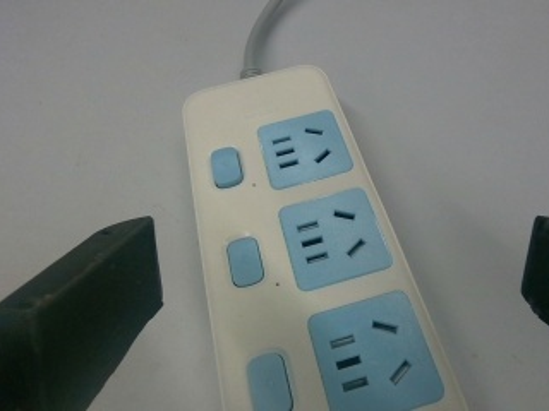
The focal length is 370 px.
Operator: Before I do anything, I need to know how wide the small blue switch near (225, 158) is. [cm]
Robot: 1.1 cm
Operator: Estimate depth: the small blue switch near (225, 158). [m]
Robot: 0.153 m
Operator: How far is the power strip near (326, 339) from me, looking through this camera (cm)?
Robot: 11.8 cm
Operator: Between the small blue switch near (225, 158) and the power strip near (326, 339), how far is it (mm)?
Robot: 82 mm
